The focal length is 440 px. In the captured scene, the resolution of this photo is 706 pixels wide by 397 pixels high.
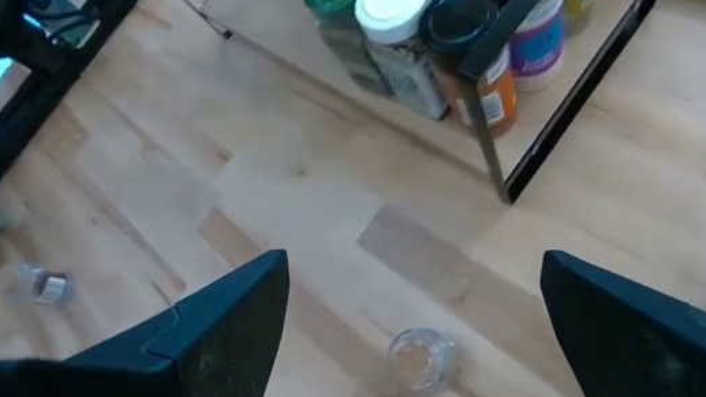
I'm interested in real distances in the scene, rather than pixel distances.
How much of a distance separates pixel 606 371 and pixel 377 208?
30.7cm

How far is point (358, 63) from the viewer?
0.32 meters

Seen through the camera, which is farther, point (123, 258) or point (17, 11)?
point (17, 11)

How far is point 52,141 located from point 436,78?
23.10 inches

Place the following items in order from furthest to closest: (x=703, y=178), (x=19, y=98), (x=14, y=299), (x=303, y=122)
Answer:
(x=19, y=98) > (x=14, y=299) > (x=303, y=122) > (x=703, y=178)

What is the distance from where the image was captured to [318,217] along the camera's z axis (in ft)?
1.33

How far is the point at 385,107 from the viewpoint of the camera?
1.185ft

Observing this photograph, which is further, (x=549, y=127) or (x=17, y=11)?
(x=17, y=11)

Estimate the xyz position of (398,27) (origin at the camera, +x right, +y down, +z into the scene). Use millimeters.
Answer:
(25, -95, 244)

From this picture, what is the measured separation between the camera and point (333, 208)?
1.317 feet

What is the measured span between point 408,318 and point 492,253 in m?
0.08

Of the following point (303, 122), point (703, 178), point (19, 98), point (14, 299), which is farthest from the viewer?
point (19, 98)

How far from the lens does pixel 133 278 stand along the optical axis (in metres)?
0.48

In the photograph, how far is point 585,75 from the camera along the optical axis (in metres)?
0.30

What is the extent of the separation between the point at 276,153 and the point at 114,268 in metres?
0.22

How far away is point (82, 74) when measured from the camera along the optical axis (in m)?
0.65

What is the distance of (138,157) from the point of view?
0.54m

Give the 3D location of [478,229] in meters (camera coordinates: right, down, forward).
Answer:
(0.098, 0.024, 0.340)

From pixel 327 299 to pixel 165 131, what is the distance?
303 millimetres

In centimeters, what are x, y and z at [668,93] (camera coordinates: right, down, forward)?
(23.5, -7.8, 31.3)

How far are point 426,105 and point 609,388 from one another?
261mm

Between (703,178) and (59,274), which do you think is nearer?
(703,178)

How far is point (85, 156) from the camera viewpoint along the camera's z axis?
583mm
